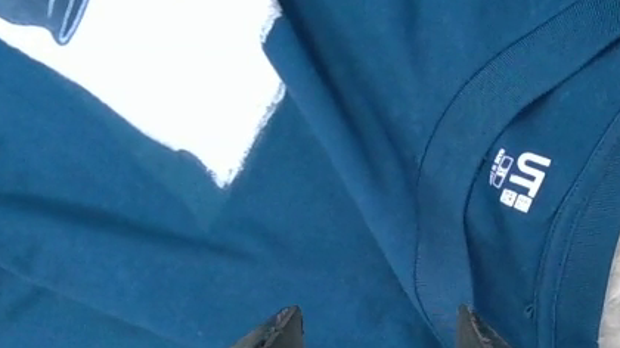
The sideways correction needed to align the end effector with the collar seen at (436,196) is 2.0 cm to the right.
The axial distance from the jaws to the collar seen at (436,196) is 8.2 cm.
